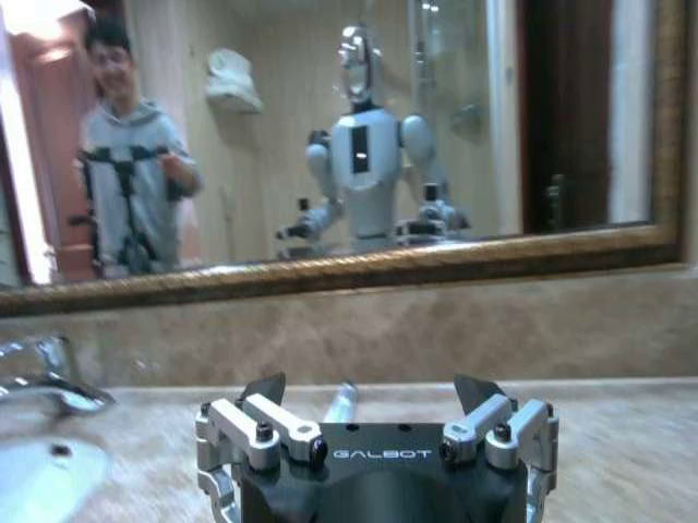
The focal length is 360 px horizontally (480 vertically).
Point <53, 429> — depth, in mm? 638
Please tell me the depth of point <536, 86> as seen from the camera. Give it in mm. 1549
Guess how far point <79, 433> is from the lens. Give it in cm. 61.0
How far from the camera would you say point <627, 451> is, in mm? 413
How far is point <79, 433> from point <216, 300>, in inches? 11.0
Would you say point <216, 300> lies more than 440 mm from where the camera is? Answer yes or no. yes
